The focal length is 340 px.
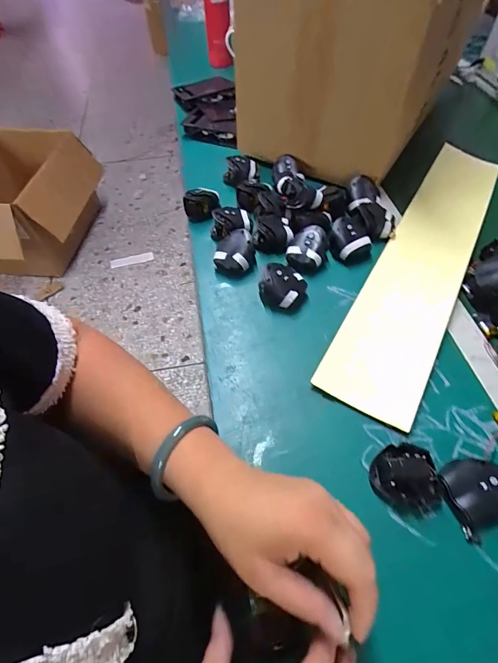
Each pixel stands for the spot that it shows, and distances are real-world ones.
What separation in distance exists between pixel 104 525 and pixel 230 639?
125 millimetres

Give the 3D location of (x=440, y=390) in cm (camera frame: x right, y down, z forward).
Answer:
(21.0, 6.5, 37.3)

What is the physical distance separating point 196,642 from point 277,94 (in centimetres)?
77.6

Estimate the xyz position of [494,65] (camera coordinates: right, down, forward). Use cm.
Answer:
(53.3, -57.8, 73.9)

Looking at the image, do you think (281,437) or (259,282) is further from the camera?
(259,282)

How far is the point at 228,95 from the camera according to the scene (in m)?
0.740

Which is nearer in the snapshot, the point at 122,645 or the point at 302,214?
the point at 122,645

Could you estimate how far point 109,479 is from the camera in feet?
0.890

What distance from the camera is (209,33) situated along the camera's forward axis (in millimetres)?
871

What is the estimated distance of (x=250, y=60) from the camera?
0.522m

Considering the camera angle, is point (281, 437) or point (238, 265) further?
point (238, 265)

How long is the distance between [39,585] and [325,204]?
53.0 centimetres

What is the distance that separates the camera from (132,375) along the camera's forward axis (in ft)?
1.052

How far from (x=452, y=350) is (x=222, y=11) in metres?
0.866

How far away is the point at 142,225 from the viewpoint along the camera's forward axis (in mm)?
1706

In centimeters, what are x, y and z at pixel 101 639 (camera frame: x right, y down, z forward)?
(-7.6, 16.0, 17.7)

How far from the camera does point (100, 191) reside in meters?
1.734

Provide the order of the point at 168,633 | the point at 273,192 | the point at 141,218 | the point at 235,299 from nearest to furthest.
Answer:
the point at 168,633, the point at 235,299, the point at 273,192, the point at 141,218

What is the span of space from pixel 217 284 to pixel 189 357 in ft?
2.688

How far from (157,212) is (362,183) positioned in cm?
141.9

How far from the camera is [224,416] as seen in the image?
14.38 inches

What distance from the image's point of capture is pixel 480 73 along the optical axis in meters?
0.770

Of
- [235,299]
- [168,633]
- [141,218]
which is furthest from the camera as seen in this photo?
[141,218]
